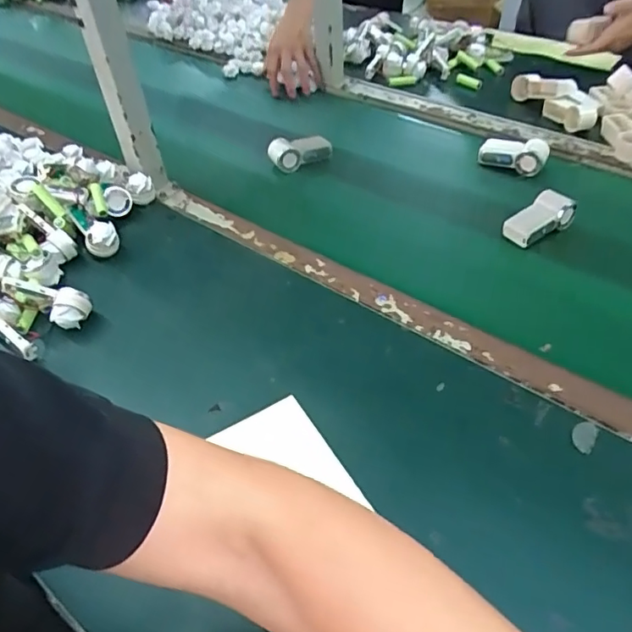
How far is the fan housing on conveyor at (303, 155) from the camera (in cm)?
88.1
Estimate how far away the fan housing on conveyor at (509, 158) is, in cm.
82.7
